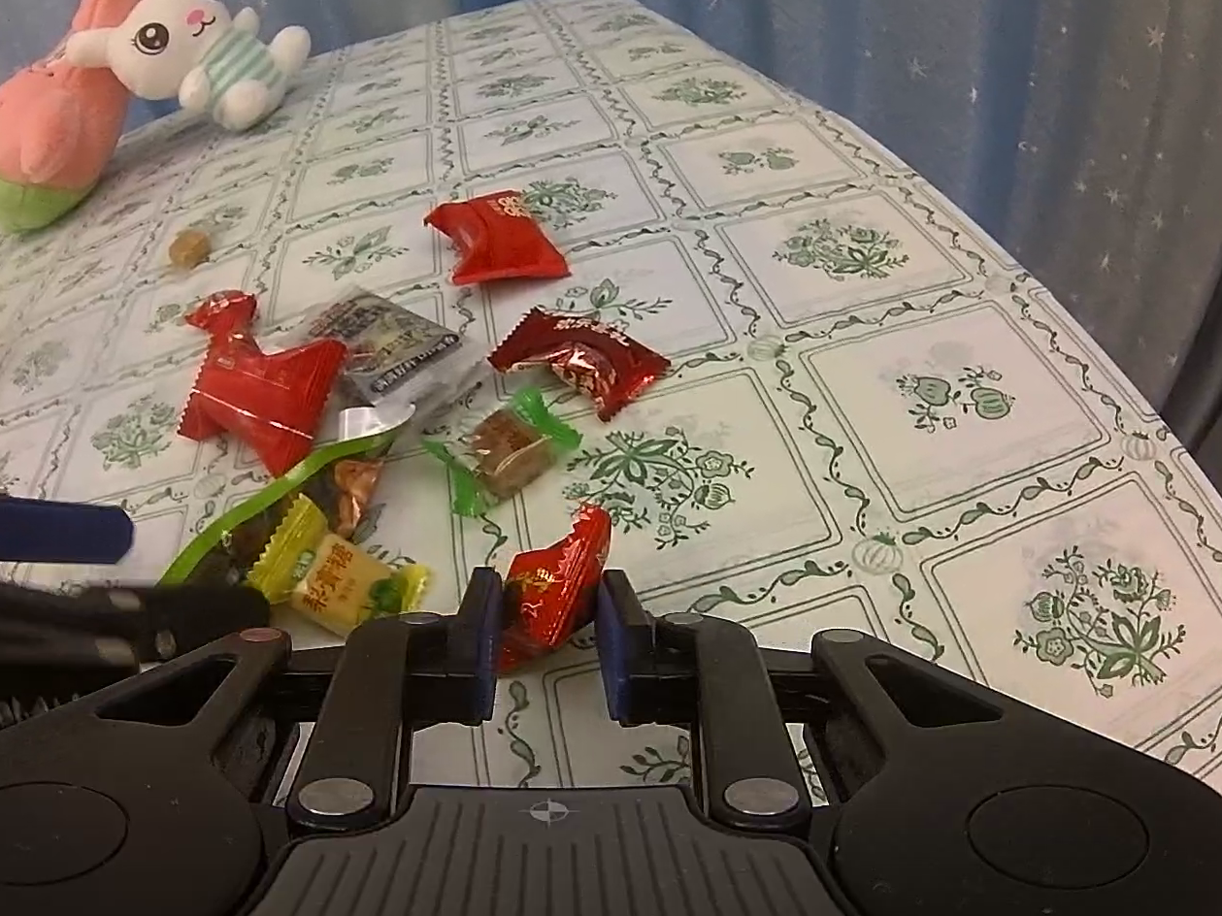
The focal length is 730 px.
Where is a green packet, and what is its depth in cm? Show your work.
Position in the image: (519, 440)
Endpoints: (487, 416), (524, 487)
Size in pixels = sqrt((524 - 487)^2 + (487 - 416)^2) = 80 px
Real size ≈ 2.5 cm
Distance from the camera = focal length * real size / size in pixels = 730 * 2.5 / 80 = 22.8 cm
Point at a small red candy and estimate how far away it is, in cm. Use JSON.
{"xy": [492, 230], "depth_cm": 29.3}
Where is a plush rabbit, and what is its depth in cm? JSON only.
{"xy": [180, 46], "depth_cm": 47.1}
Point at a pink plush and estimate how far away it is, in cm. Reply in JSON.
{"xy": [45, 133], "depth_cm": 42.2}
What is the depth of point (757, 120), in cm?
36.4
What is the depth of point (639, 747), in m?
0.157
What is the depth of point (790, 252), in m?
0.278
